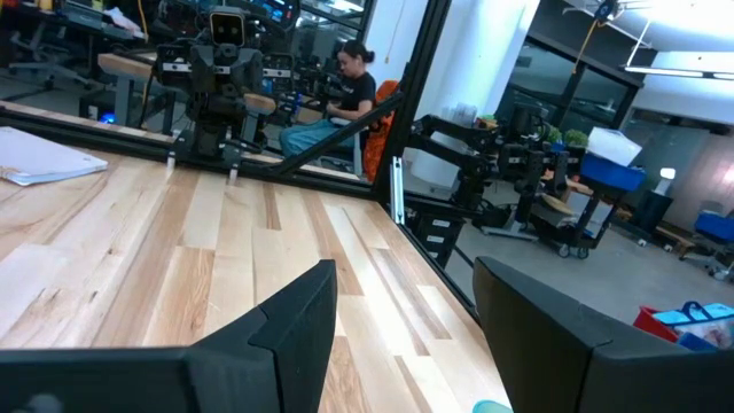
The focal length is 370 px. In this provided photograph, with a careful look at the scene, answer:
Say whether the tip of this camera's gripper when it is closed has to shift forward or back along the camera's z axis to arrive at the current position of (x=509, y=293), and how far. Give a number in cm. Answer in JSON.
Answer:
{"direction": "back", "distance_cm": 2.6}

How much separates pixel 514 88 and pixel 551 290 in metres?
4.71

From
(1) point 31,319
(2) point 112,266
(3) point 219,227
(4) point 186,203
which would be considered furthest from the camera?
(4) point 186,203

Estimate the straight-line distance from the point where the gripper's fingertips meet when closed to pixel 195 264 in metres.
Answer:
0.37

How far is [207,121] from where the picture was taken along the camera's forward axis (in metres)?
0.68

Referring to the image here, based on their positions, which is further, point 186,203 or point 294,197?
point 294,197

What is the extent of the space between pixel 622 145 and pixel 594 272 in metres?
1.12

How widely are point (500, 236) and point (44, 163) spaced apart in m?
3.46

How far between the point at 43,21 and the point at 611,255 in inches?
238.21

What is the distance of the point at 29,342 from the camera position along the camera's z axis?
0.27 meters

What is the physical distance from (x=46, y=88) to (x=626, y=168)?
5.39 meters

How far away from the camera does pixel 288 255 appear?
0.50 metres

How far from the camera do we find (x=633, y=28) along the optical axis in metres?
4.29

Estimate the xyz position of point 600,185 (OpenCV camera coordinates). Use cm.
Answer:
(204.9, -22.4, 328.9)

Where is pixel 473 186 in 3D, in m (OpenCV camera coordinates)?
(0.264, -0.062, 0.957)

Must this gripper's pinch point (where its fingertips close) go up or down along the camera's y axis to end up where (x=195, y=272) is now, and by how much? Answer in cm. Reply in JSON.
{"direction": "down", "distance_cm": 4.9}

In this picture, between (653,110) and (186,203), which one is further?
(653,110)

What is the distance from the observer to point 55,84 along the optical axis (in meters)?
3.70

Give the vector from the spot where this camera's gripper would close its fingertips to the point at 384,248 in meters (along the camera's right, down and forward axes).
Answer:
(0.013, 0.044, 0.505)

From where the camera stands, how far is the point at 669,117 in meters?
4.31

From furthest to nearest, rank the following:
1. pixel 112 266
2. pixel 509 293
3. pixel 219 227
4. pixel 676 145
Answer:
pixel 676 145 > pixel 219 227 > pixel 112 266 > pixel 509 293

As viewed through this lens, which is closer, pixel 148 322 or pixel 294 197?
pixel 148 322

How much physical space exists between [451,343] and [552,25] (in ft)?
15.79

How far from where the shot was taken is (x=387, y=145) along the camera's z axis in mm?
820

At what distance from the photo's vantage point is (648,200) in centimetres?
423.7

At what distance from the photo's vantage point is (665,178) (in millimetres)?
4273

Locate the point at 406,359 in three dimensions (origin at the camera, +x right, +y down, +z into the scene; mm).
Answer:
(36, 150, 373)
